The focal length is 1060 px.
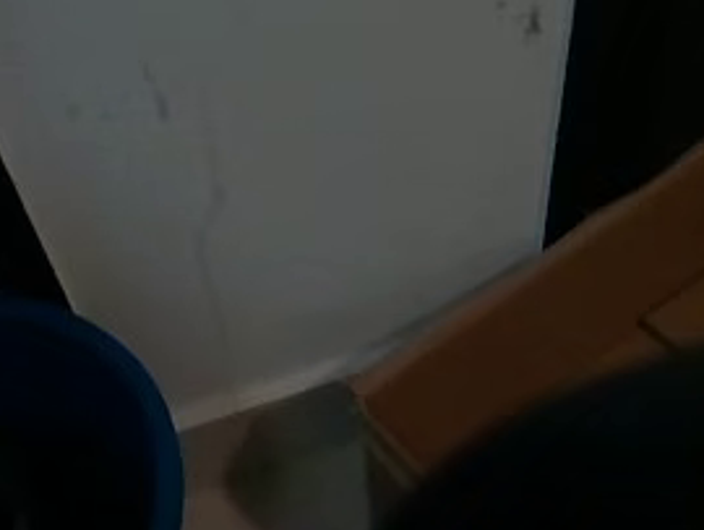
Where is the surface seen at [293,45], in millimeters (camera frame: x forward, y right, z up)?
(598, -31, 119)

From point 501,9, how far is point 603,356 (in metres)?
0.371

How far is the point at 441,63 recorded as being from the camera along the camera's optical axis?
64.2 cm

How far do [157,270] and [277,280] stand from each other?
0.282ft

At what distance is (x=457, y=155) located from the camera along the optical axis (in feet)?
2.302

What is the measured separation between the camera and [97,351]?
0.616 meters

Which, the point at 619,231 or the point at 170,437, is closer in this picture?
the point at 170,437

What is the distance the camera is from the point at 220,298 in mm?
727

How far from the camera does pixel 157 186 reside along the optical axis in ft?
2.096

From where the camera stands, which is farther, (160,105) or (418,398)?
(418,398)

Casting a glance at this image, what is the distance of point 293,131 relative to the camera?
2.100ft

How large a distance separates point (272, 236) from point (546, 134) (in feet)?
0.641

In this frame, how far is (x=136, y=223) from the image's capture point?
2.145 ft

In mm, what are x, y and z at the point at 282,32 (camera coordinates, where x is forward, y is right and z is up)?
(589, -36, 124)

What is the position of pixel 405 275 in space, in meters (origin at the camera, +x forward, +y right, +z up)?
(0.772, 0.039, -0.008)

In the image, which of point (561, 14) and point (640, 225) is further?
point (640, 225)

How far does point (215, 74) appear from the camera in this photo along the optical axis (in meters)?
0.594

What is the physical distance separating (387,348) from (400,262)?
0.304 feet

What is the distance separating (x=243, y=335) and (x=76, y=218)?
170 millimetres

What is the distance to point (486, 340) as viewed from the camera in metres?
0.764

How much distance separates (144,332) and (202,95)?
196 mm
